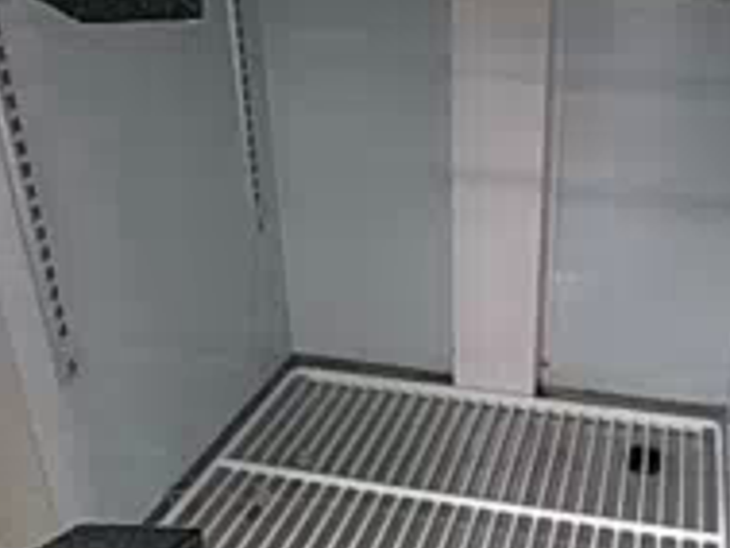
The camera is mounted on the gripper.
Operator: dist the point at (252,245) to the point at (388,519) (m)? Reply in plain English.
Robot: Somewhere around 0.298 meters.
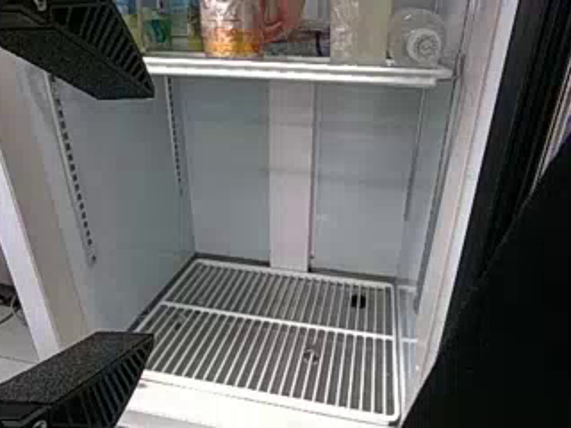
Operator: dist the point at (332,211) to the point at (156,29) (m)? Reply in plain English.
Robot: Somewhere around 0.481 meters.
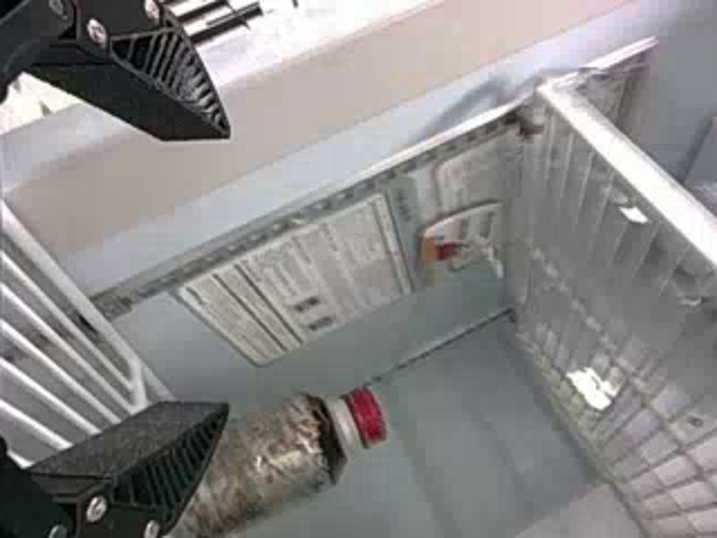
Operator: dist the point at (408,211) to the point at (50,514) (m)? Reply in plain English.
Robot: Somewhere around 0.268 meters.
